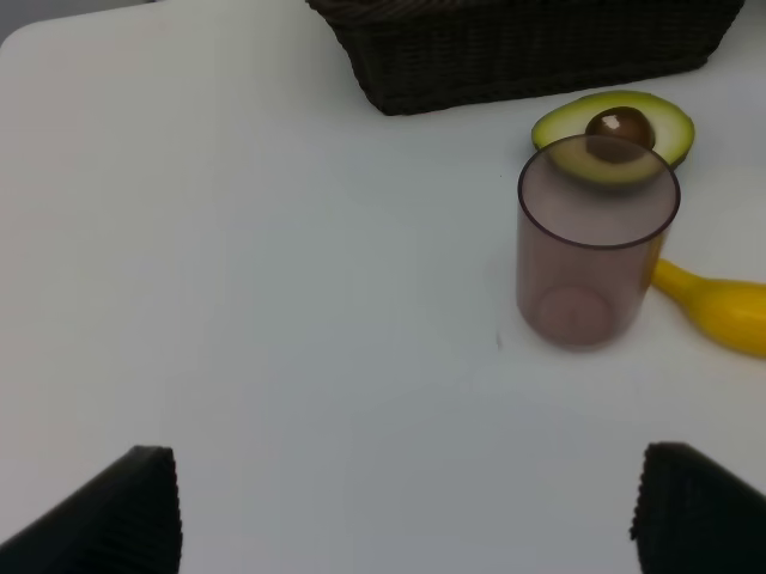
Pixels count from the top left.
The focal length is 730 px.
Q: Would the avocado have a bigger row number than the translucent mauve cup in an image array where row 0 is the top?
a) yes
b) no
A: b
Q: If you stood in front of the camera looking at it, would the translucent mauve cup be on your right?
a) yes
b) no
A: b
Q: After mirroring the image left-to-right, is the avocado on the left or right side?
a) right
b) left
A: b
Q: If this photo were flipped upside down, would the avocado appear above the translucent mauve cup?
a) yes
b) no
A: b
